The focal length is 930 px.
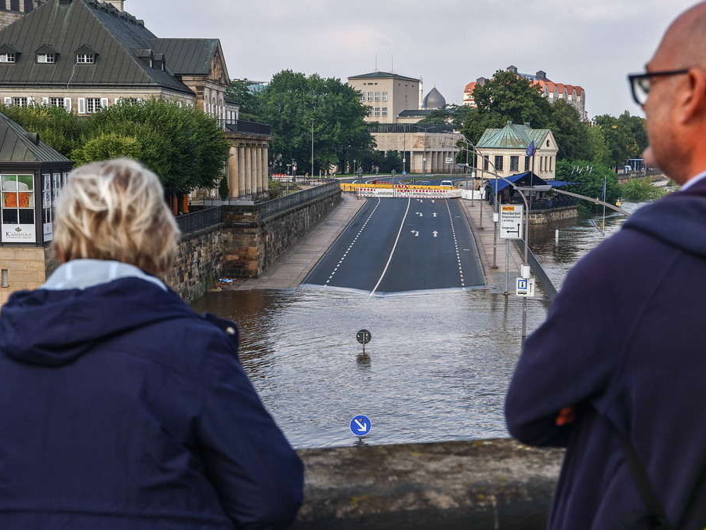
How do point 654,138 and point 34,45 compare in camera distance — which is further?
point 34,45

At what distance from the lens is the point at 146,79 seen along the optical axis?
196 feet

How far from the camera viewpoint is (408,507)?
298 centimetres

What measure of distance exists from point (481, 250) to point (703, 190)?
66.5 meters

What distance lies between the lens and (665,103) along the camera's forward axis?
212 cm

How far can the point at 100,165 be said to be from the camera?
2.52 m

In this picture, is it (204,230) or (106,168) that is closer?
(106,168)

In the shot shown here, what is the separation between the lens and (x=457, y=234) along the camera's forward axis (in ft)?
251

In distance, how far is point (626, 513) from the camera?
202 centimetres

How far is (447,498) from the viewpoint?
118 inches

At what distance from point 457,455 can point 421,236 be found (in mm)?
71659

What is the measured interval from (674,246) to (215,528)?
130cm

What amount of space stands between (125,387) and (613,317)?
3.84 ft

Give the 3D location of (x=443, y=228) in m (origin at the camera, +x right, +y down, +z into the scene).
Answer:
(7.79, -3.12, 79.66)

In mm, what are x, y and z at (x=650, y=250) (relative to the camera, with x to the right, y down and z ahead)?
(636, -31, 1975)

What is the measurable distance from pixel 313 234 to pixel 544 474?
73393mm

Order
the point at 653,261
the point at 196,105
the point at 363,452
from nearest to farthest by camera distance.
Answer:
the point at 653,261 → the point at 363,452 → the point at 196,105

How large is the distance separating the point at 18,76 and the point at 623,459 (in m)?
62.8

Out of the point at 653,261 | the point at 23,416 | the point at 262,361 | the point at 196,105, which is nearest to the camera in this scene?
the point at 653,261

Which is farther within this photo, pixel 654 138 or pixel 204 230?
pixel 204 230

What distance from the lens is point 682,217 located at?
1.96 m

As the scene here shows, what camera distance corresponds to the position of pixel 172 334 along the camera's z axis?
91.3 inches

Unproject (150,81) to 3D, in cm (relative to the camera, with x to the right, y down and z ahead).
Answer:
(-1283, -1167, 5946)
